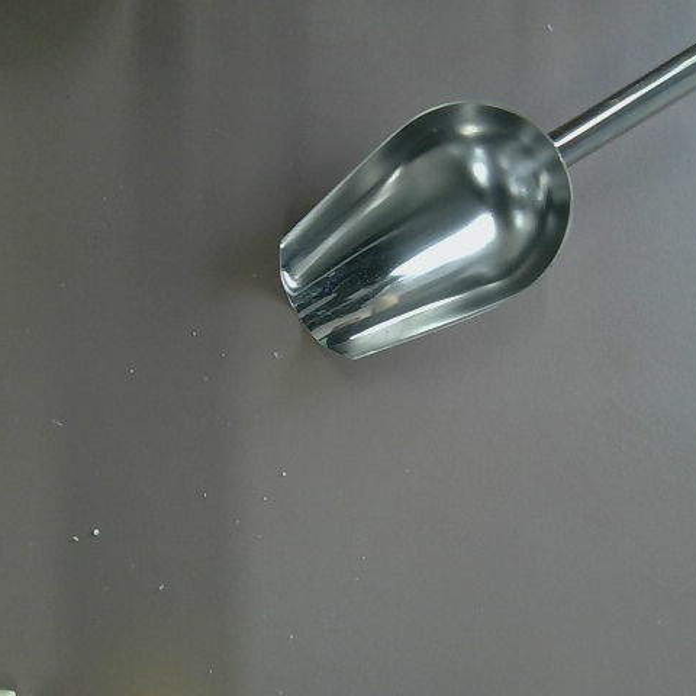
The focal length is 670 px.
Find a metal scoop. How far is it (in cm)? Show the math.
Pixel: (427, 247)
Edges: (464, 103), (563, 239)
Apparent size = √((563 − 464)² + (239 − 103)²) = 168 px
Real size ≈ 8.0 cm
Depth = focal length × real size ÷ apparent size = 670 × 8.0 ÷ 168 = 31.9 cm
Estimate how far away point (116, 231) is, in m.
0.347
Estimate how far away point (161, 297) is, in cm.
34.8
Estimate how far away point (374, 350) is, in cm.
34.1
